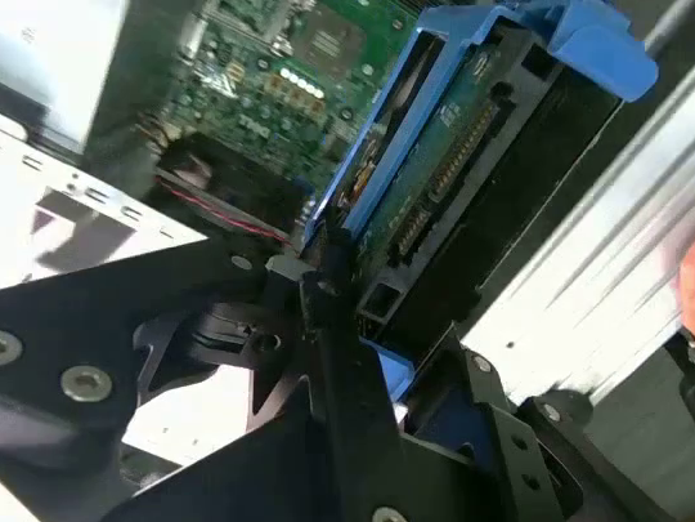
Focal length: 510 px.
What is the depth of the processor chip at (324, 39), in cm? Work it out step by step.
Actual size: about 4.6 cm
Endpoints: (304, 27), (356, 60)
Size in pixels = sqrt((356 - 304)^2 + (60 - 27)^2) = 62 px
Distance = focal length * actual size / size in pixels = 510 * 4.6 / 62 = 37.8 cm
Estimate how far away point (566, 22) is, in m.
0.090
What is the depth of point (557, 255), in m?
0.494
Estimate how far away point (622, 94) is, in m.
0.093
